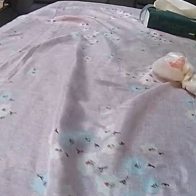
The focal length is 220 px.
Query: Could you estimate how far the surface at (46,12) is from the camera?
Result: About 64.8 centimetres.
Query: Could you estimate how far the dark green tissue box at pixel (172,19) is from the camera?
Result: Somewhere near 55.0 centimetres.
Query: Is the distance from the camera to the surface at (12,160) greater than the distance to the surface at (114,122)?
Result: no
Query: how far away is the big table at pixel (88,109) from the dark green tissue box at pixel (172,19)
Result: Looks like 42.3 centimetres.
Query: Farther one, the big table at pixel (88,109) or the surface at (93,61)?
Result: The surface at (93,61).
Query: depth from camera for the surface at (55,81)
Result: About 31.6 centimetres from the camera.
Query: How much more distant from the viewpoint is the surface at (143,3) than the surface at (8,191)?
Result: Looks like 133.9 centimetres.
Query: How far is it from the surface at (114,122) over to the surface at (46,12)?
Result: They're about 54.1 centimetres apart.
